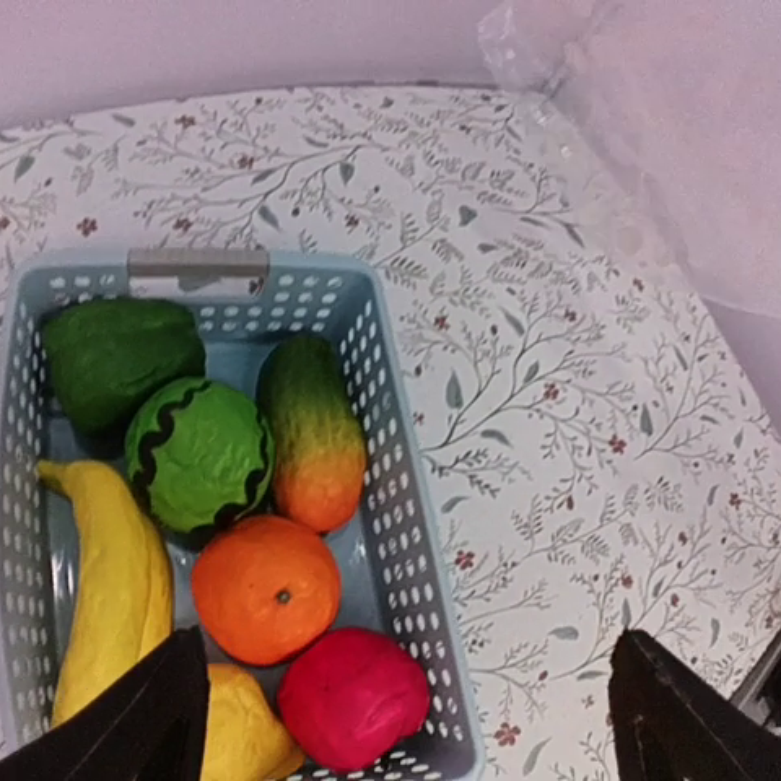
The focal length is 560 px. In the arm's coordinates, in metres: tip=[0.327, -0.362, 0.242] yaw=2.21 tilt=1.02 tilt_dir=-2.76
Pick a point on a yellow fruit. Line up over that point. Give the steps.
Yellow fruit: at (122, 614)
Going straight down, the gripper lands at: (267, 665)
Offset right in the image ≈ -0.069 m
Offset up in the image ≈ 0.014 m
Image right, in the arm's axes = (cos(yaw), sin(yaw)) = (cos(2.21), sin(2.21)) = (-0.597, 0.803)
Image up, in the arm's axes = (-sin(yaw), cos(yaw)) = (-0.803, -0.597)
Move = offset right × image right + offset up × image up = -0.069 × (-0.597, 0.803) + 0.014 × (-0.803, -0.597) = (0.030, -0.064) m
Goal = tip + move = (0.327, -0.362) + (0.030, -0.064) = (0.357, -0.426) m
Distance to move = √(0.030² + (-0.064)²) = 0.071 m
Lined up to begin with (within 0.02 m)? 0.071 ≥ 0.02, so no
